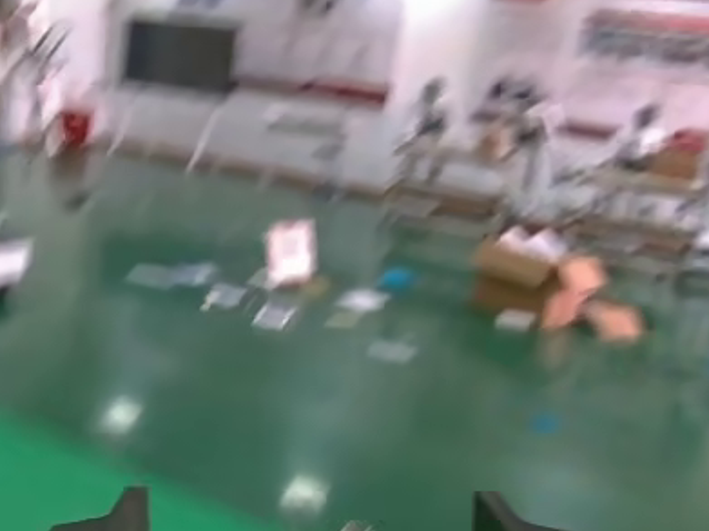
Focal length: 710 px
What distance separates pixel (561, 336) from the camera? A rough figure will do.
4.54 meters.
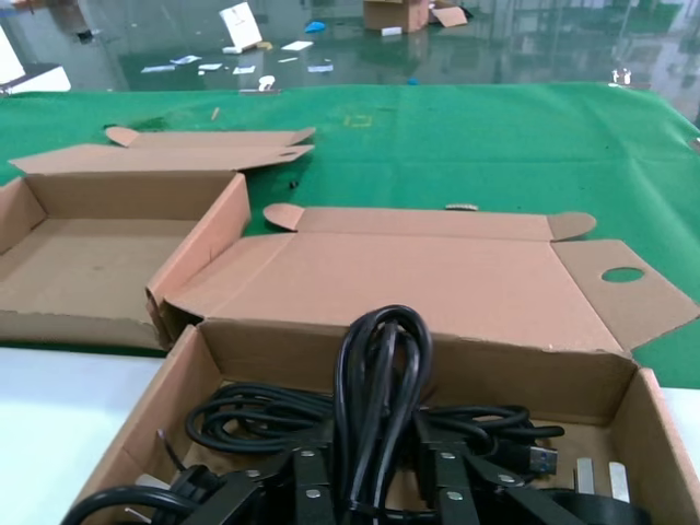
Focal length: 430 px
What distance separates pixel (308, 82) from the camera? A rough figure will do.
3.15 meters.
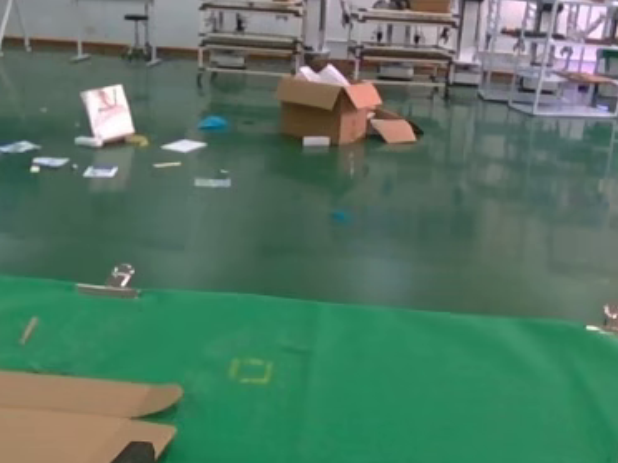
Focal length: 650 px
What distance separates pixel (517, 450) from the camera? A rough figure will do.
0.55 meters.
